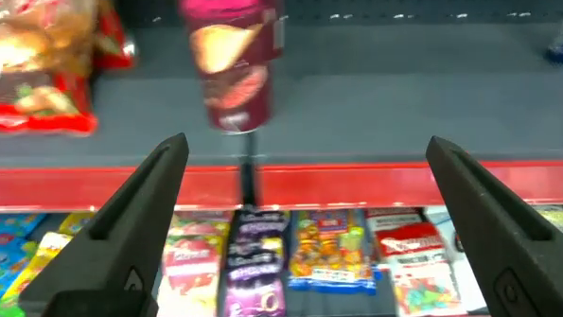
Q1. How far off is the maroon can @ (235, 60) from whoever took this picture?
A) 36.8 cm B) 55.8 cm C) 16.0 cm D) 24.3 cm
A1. D

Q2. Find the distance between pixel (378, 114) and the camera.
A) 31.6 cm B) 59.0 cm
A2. A

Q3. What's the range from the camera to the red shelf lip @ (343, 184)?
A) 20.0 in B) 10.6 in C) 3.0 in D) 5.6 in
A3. B

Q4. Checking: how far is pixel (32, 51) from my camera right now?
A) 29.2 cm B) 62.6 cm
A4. A

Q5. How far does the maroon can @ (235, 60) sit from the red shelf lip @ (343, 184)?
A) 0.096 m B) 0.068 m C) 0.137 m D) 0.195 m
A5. C

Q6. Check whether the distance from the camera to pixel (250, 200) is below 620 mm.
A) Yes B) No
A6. A

